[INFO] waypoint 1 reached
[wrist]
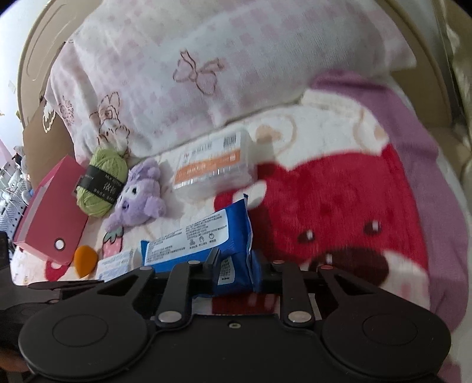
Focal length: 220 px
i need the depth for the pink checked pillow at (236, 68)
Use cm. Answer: 22.4
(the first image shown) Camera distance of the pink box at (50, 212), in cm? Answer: 30.9
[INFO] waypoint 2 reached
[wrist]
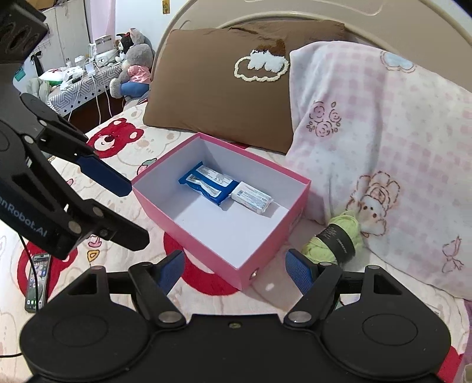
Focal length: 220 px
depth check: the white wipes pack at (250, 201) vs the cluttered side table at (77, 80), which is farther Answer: cluttered side table
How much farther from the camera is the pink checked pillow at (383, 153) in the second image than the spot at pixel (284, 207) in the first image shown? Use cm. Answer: 14.6
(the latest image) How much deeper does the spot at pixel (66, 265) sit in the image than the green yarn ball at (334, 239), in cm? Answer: 5.7
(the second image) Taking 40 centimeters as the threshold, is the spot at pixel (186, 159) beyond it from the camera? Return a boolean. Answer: true
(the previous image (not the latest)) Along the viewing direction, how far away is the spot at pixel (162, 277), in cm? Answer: 8.9
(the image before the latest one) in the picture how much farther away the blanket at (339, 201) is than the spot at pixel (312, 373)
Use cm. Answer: 11.4
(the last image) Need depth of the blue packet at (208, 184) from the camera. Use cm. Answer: 50.0
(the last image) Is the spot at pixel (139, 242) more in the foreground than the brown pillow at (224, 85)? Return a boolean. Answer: true
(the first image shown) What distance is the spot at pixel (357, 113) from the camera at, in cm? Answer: 18.1
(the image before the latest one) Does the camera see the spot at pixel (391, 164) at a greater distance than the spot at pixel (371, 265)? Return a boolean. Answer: true
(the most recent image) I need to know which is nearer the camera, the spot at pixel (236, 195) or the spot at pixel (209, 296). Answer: spot at pixel (209, 296)
